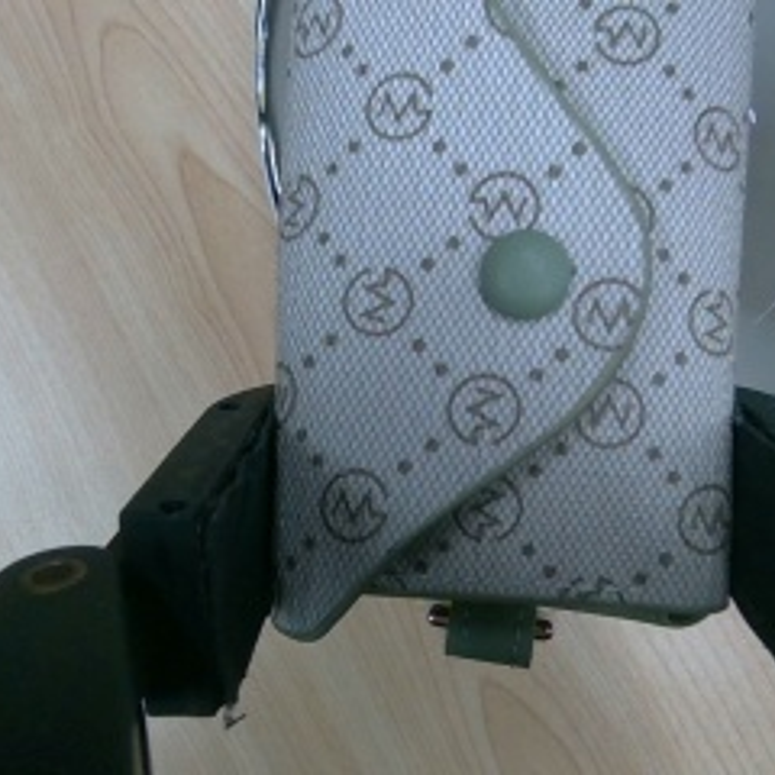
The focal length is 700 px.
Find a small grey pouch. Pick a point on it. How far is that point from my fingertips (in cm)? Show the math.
Where the fingertips would meet: pixel (490, 428), depth ~ 11.2 cm
Small grey pouch: pixel (502, 308), depth ~ 7.2 cm
Forward = object depth - fingertip depth = 7.2 - 11.2 = -4.0 cm
Right of the fingertips ~ -0.2 cm
Down from the fingertips ~ -1.5 cm
Distance = sqrt(forward**2 + right**2 + down**2) = sqrt((-4.0)**2 + (-0.2)**2 + (-1.5)**2) = 4.3 cm
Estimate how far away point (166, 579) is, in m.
0.065
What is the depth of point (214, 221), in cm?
20.5
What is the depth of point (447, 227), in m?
0.073
